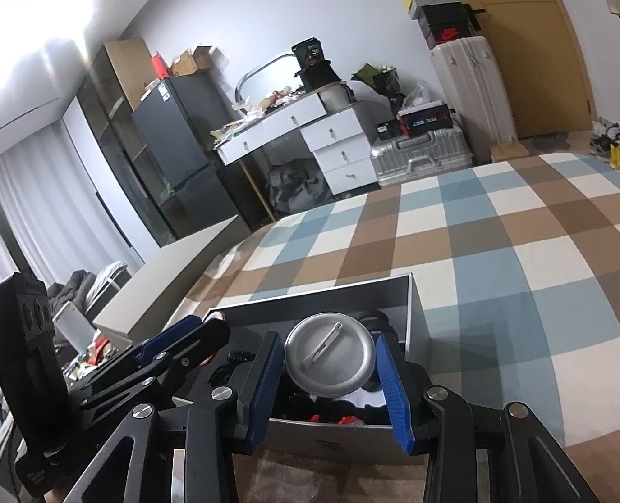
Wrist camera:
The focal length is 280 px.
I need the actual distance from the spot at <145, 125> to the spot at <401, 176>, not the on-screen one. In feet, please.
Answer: 6.2 feet
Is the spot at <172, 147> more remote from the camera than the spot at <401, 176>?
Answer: yep
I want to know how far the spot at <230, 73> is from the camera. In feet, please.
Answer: 6.0 feet
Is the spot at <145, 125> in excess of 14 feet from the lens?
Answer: nope
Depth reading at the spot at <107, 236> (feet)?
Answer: 8.6 feet
